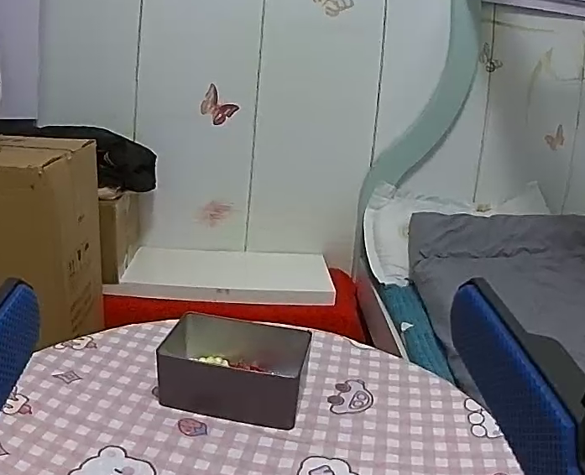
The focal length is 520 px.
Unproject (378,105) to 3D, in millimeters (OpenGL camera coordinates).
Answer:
(287, 424, -1643)

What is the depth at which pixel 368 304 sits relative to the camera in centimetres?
159.2

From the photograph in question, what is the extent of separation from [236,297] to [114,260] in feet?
1.191

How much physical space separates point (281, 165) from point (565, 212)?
1.112 meters

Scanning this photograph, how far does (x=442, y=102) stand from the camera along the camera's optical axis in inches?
64.18

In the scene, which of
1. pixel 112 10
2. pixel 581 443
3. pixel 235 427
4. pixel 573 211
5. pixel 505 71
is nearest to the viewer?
pixel 581 443

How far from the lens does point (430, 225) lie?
1513 millimetres

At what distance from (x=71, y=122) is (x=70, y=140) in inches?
17.98

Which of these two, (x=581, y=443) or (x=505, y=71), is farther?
(x=505, y=71)

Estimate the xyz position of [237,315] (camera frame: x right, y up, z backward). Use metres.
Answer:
(-0.155, -0.225, -1.476)

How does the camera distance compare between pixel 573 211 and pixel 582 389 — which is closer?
pixel 582 389

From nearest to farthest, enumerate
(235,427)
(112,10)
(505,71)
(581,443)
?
(581,443), (235,427), (112,10), (505,71)

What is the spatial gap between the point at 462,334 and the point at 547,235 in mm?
1531

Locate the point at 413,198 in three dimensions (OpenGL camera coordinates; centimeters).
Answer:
(40.9, 12.3, -172.5)

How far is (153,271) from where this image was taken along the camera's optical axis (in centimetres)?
155.2

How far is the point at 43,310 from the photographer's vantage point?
3.423 feet

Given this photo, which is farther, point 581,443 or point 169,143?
point 169,143

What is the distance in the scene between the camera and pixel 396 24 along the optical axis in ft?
5.107

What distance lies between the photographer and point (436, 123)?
5.423ft

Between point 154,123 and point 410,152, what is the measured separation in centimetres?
84.9

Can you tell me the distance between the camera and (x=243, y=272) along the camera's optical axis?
1609mm

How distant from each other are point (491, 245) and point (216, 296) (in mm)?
812

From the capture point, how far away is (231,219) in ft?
5.716
